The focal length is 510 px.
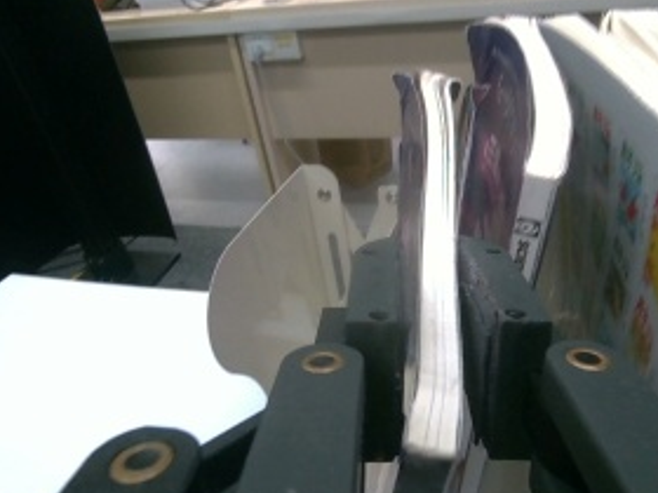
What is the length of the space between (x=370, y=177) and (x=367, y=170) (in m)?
0.041

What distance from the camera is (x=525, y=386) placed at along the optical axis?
0.240ft

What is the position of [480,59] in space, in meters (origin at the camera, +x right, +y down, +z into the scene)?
(0.079, -0.098, 0.260)

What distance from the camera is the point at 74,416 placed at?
42.8 cm

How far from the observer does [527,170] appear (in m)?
0.113

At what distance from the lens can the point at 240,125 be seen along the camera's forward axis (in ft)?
5.721

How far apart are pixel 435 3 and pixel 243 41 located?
0.584 m

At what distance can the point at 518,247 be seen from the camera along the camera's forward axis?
0.340 ft

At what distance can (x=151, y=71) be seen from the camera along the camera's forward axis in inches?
67.61

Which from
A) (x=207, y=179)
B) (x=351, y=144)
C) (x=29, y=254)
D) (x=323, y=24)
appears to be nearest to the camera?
(x=323, y=24)

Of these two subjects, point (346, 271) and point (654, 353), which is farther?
point (346, 271)

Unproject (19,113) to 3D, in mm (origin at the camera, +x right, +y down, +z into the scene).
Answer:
(-807, -350, 1425)

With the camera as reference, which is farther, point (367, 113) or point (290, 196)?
point (367, 113)

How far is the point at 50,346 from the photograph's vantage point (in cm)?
50.7

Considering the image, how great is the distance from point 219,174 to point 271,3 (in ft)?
3.227

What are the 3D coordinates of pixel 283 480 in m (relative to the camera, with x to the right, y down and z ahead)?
(-0.004, 0.023, 0.050)

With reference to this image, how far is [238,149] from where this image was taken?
2550 millimetres

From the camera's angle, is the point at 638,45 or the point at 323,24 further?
the point at 323,24

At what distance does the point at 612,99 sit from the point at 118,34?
5.851 feet

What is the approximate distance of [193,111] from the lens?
1762 mm

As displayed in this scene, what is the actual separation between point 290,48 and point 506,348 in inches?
62.13

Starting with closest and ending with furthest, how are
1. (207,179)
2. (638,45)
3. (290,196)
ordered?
(638,45)
(290,196)
(207,179)

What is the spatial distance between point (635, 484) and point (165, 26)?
178.0cm
